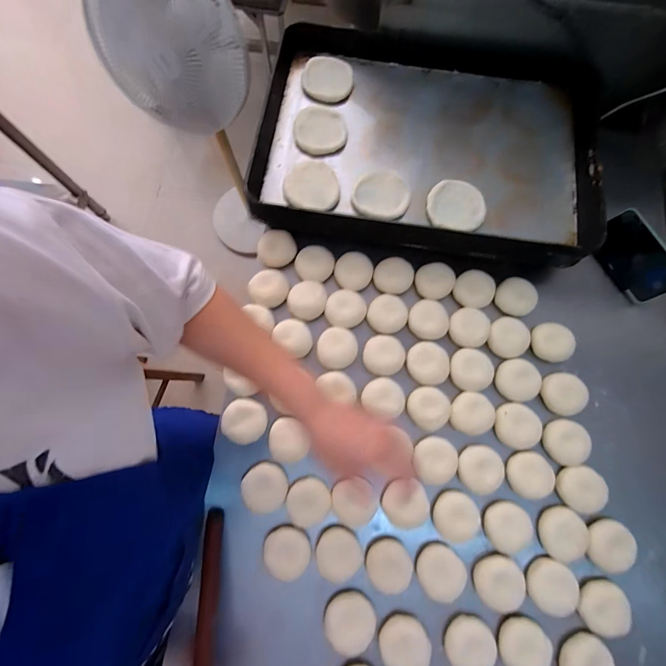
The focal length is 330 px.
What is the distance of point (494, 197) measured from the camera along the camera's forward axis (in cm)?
59.1

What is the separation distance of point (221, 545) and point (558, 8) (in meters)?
1.047

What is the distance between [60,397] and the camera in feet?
0.654

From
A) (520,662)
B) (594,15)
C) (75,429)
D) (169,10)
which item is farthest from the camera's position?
(169,10)

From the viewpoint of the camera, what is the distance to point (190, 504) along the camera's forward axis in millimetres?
407

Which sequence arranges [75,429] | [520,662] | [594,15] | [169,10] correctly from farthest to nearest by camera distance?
[169,10]
[594,15]
[520,662]
[75,429]

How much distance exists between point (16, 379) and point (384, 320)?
18.76 inches

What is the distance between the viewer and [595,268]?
62.7cm

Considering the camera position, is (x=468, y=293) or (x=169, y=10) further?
(x=169, y=10)

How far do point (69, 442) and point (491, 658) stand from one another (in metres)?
0.596

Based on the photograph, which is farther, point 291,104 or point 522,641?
point 291,104

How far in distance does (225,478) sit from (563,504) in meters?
0.544

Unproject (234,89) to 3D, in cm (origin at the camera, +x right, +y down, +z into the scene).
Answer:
(-24.0, -59.2, 79.5)

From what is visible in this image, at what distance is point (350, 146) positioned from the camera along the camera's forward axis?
618mm

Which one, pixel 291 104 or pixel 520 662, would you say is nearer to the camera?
pixel 520 662

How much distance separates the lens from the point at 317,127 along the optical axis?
2.010ft

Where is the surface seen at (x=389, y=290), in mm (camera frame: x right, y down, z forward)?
(103, -77, 596)

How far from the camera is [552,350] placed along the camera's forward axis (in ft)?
1.841

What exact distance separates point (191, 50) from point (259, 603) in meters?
1.059

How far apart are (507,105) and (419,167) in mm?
246

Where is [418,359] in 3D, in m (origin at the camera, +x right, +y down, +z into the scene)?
(0.145, 0.046, 0.556)

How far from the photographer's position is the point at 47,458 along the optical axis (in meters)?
0.191

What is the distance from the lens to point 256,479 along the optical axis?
517 mm
